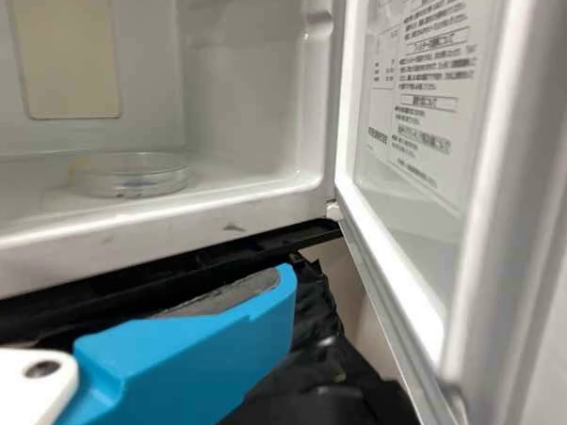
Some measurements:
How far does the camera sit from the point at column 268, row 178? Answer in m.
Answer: 0.415m
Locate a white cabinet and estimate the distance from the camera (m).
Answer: column 253, row 103, 0.445m
